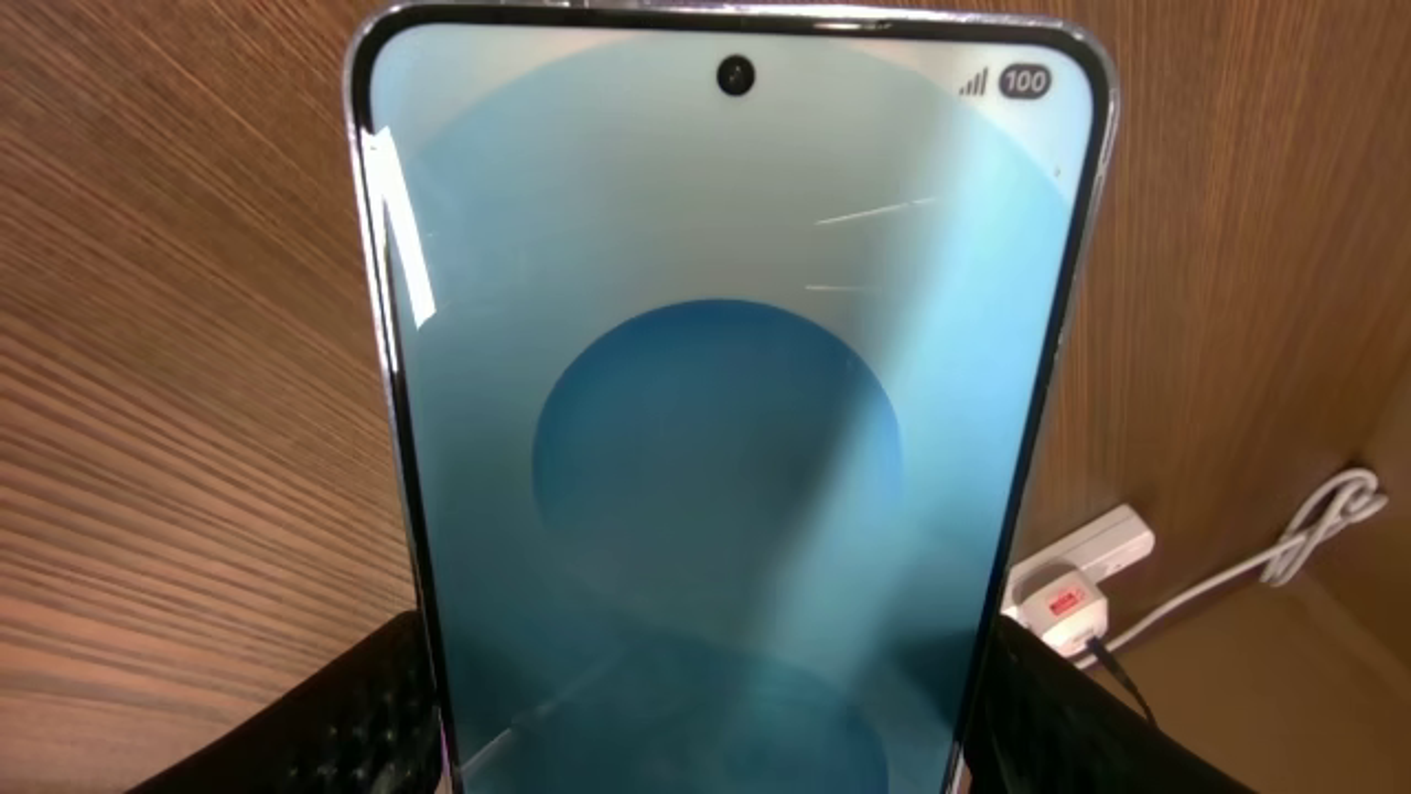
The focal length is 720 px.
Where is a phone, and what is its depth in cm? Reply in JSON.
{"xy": [728, 212], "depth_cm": 6.9}
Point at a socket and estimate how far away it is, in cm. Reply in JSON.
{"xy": [1114, 541], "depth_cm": 47.7}
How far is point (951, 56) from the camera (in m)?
0.065
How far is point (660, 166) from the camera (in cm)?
6.7
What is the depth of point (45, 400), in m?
0.184
